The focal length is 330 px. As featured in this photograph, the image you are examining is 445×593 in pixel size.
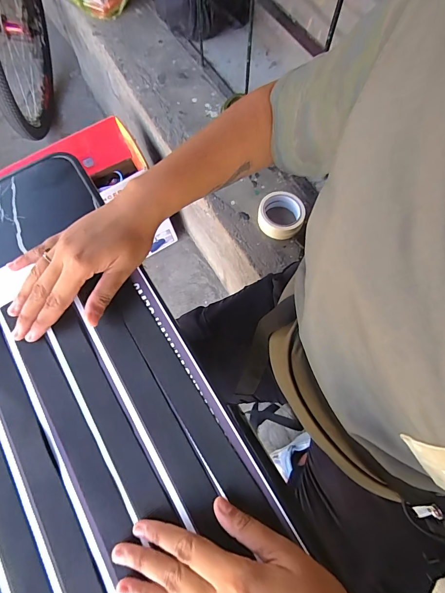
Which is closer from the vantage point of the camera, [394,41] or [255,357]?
[394,41]

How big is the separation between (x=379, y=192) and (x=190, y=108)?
76.9 cm

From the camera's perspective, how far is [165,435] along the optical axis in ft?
0.93

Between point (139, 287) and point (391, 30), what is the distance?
272 mm

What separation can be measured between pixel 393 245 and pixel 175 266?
3.072 ft

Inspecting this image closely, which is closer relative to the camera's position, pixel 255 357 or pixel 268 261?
pixel 255 357

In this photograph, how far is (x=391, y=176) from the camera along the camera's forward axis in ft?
0.69

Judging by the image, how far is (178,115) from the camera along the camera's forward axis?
2.745ft

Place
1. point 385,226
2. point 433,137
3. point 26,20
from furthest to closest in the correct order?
point 26,20 → point 385,226 → point 433,137

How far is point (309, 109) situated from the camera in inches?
11.78

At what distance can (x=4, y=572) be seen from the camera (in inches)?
10.04

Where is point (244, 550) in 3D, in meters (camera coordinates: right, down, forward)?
(0.016, 0.178, 0.235)

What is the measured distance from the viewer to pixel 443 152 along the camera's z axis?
18.4 cm

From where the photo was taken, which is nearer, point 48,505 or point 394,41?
point 394,41

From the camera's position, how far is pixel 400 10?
0.20 meters

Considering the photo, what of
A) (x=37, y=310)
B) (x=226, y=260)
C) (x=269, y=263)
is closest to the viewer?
(x=37, y=310)

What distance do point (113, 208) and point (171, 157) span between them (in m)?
0.08

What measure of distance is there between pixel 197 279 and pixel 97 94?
86.9cm

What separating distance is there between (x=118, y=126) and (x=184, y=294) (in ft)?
1.65

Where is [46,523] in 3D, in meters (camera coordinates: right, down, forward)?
(-0.139, 0.179, 0.264)

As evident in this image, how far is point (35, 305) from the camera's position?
1.009 ft

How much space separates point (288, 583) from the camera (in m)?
0.21

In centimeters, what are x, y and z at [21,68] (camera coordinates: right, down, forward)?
(-71.2, -80.7, 118.5)
